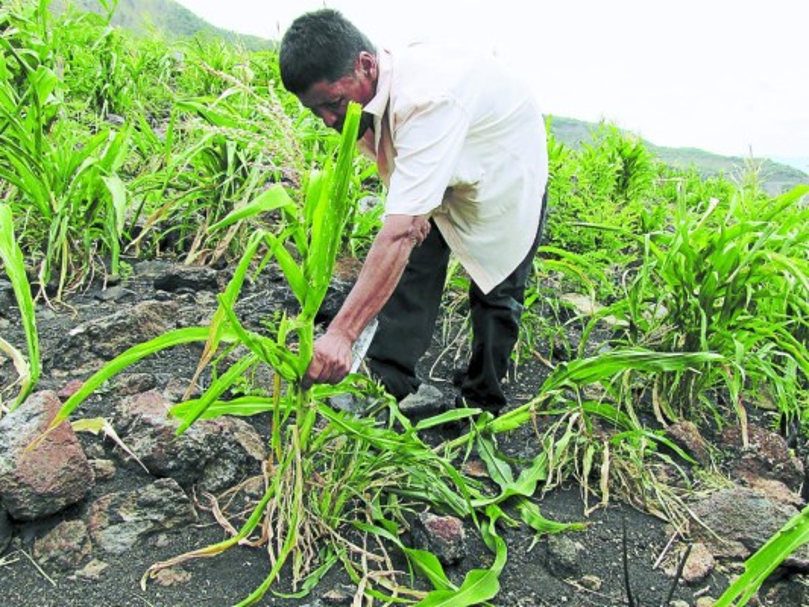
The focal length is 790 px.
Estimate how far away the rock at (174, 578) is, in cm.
150.4
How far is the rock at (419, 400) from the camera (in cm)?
237.3
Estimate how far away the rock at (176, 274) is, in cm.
271.3
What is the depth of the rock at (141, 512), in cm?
161.3
